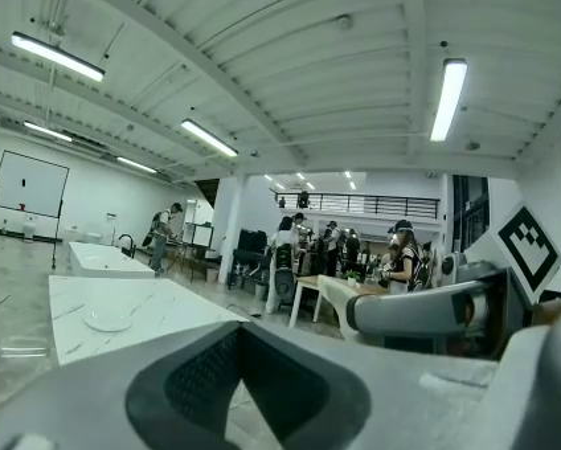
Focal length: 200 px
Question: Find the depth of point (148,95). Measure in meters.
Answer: 2.21 m.

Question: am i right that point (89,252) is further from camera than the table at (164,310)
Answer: Yes.

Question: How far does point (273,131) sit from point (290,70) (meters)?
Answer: 1.08 m.

